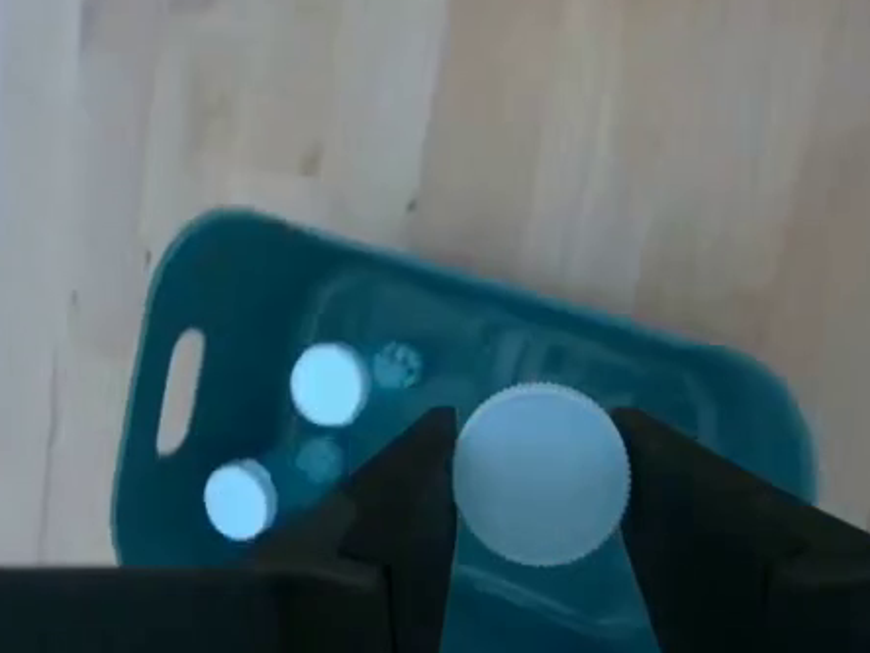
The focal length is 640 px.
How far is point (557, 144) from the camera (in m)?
0.24
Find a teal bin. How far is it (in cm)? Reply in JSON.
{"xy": [281, 289], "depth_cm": 25.3}
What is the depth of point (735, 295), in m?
0.23
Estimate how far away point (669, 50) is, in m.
0.23
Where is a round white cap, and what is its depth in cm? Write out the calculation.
Pixel: (328, 371)
Endpoints: (330, 344), (330, 426)
Size in the image = 426 − 344 = 82 px
Actual size ≈ 2.7 cm
Distance from the camera = focal length × actual size ÷ size in the image = 640 × 2.7 ÷ 82 = 21.1 cm
